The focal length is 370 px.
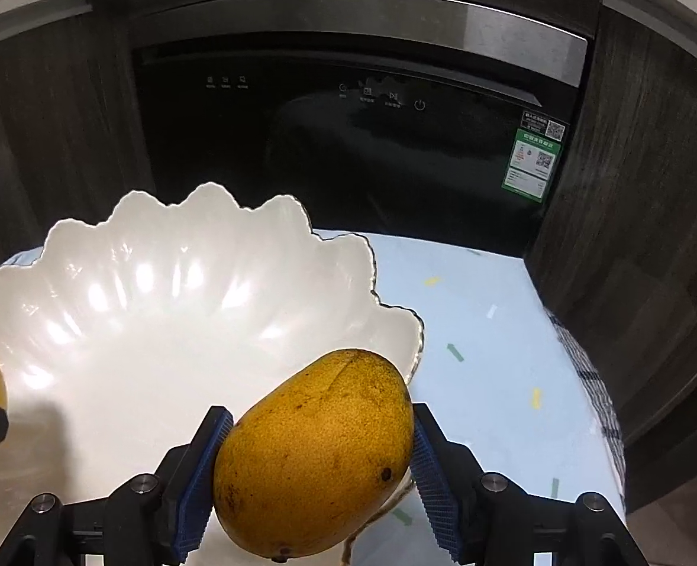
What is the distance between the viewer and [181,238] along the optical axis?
0.241 metres

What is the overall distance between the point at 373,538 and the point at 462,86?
358 millimetres

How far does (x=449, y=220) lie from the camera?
0.393 meters

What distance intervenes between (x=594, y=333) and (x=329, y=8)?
469 millimetres

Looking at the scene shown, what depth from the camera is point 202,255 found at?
0.243 metres

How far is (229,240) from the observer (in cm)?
24.3

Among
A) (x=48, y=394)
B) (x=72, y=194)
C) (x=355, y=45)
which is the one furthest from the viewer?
(x=72, y=194)

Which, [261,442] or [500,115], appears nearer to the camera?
[261,442]

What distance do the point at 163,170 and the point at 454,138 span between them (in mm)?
470

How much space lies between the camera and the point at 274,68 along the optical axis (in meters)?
0.362

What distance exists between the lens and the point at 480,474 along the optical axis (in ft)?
0.245

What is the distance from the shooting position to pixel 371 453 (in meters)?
0.085

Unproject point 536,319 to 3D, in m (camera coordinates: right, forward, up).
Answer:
(0.146, 0.255, -0.025)

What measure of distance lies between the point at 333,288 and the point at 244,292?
6.7 centimetres

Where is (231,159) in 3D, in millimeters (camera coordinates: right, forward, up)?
(-160, 474, 176)

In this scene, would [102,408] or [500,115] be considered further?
[500,115]

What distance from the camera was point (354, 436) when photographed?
86 millimetres

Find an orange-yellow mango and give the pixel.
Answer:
[312,452]
